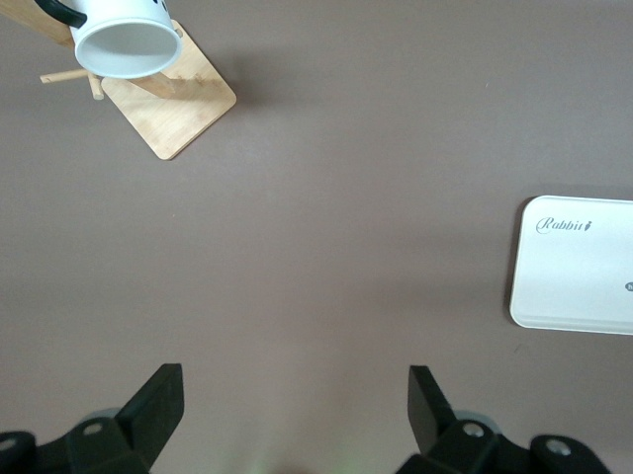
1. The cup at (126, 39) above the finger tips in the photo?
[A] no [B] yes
B
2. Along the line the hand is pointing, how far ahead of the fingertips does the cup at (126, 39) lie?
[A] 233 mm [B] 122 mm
A
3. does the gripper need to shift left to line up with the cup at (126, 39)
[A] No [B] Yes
B
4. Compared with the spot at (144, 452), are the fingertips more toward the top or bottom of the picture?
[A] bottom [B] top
B
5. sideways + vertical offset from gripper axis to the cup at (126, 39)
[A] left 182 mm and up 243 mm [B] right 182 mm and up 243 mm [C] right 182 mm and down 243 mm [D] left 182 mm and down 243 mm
A
